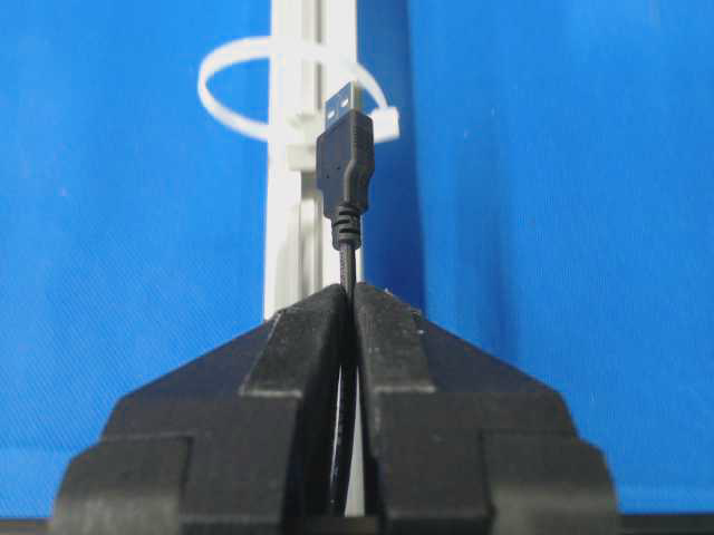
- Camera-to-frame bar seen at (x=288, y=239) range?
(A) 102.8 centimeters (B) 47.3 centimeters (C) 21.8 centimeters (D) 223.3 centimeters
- C
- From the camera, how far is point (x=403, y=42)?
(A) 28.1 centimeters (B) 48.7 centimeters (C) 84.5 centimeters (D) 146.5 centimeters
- A
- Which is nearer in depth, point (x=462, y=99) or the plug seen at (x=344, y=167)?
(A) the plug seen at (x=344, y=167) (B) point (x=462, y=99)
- A
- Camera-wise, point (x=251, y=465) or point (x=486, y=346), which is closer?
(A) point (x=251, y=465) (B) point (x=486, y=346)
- A
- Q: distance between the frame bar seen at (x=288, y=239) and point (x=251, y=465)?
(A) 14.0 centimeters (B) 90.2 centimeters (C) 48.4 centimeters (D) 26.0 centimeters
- A
